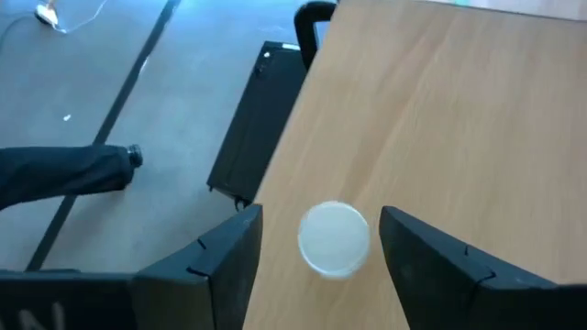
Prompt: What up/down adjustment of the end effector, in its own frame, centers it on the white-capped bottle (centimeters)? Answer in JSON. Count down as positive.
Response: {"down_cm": 0.6}

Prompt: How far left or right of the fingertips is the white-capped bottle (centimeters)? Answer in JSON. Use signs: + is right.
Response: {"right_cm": 0.4}

